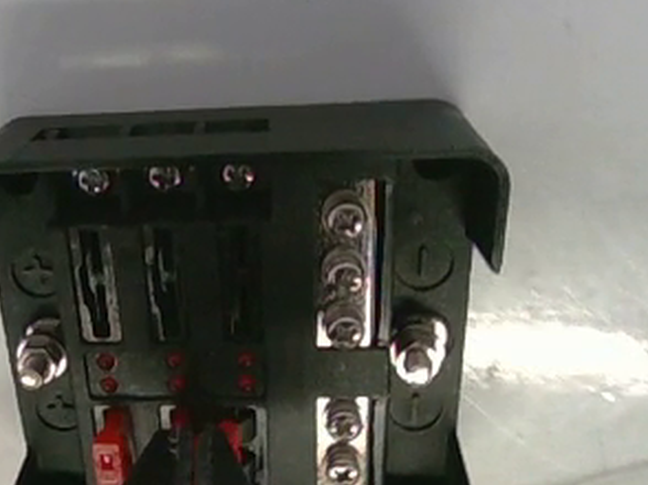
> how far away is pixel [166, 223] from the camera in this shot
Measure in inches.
5.6
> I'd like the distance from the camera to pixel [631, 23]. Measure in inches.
6.4
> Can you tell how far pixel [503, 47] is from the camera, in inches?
6.4
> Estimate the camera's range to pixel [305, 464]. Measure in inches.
6.4
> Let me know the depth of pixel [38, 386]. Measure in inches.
5.9
